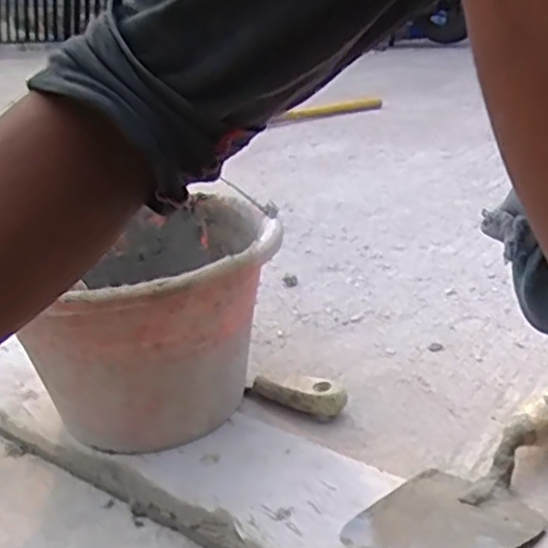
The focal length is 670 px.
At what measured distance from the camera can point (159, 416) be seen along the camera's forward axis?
523 mm

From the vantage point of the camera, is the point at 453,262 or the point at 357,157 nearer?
the point at 453,262

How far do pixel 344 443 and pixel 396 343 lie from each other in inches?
6.59

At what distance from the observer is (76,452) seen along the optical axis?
21.55 inches

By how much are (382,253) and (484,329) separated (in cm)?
23.6

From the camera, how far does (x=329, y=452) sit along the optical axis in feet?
1.730

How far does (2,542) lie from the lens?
0.477 meters

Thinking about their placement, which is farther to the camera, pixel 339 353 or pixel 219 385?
pixel 339 353

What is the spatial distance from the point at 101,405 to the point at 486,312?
16.72 inches

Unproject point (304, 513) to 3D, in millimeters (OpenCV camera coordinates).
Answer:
(21, 164, 463)

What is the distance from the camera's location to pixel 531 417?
0.489m

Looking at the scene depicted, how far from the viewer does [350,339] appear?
27.62 inches

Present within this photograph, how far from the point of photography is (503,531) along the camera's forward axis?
1.397ft

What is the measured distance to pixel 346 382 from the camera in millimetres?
631

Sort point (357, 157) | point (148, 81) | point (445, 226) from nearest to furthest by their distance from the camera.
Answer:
point (148, 81), point (445, 226), point (357, 157)

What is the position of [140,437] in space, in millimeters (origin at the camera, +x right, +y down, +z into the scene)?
(-104, 128, 532)

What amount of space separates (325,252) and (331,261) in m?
0.036

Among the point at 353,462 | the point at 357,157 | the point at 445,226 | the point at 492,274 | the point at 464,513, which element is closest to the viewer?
the point at 464,513

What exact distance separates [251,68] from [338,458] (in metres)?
0.336

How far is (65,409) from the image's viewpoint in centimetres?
52.4

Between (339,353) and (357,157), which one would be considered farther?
(357,157)

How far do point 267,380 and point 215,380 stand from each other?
8.1 cm

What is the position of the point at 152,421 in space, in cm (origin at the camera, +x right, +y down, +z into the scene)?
(-9.4, 11.4, 52.4)
